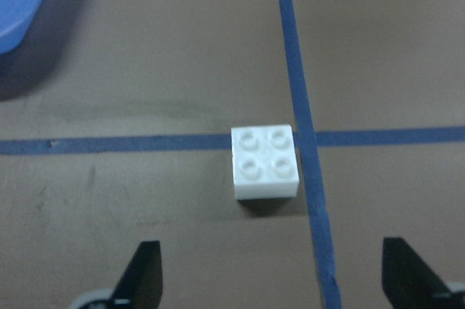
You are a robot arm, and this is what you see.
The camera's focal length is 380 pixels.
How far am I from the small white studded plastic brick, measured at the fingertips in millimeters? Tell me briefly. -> About 45mm.
